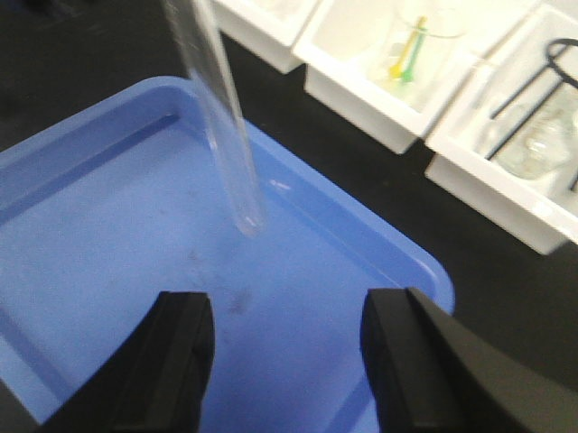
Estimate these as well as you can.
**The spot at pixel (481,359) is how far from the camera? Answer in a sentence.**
It's about 79 millimetres away.

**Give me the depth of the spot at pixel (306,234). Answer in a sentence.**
I'd say 396 millimetres.

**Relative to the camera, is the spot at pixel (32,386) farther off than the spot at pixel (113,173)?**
no

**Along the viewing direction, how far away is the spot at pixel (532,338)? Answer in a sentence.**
It's about 388 millimetres away.

